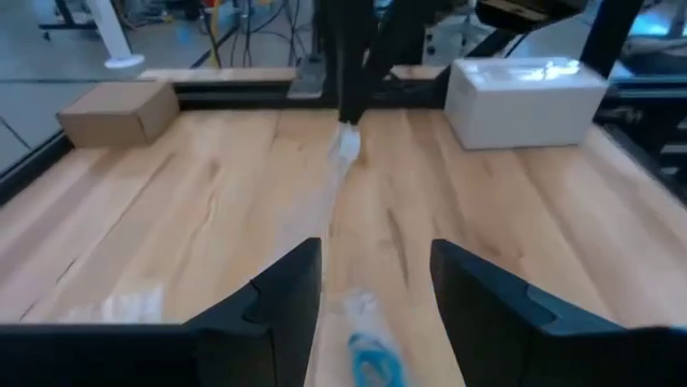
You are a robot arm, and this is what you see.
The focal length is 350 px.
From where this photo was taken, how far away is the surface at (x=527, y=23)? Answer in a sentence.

It's about 7.7 in away.

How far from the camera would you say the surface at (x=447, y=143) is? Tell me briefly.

Approximately 17.9 in.

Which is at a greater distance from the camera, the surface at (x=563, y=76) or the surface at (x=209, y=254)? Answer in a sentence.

The surface at (x=563, y=76) is more distant.

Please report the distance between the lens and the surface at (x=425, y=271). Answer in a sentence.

The depth is 11.7 in.

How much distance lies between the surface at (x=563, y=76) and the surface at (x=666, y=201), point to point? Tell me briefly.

Looks like 6.9 in.

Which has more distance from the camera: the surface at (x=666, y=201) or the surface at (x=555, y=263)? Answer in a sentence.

I think the surface at (x=666, y=201).

